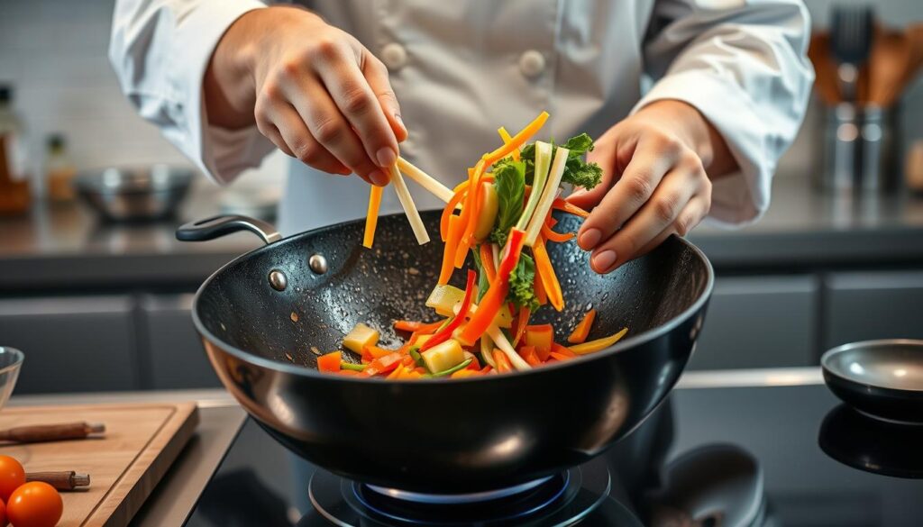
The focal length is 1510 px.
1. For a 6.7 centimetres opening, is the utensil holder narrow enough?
No.
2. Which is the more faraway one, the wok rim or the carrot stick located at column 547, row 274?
The farther one is the carrot stick.
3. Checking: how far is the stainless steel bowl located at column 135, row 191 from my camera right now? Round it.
The stainless steel bowl located at column 135, row 191 sits about 238 centimetres away.
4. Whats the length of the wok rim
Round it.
Looks like 33 centimetres.
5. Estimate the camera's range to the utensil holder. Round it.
Close to 250 centimetres.
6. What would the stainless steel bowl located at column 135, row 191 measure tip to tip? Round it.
Approximately 18 centimetres.
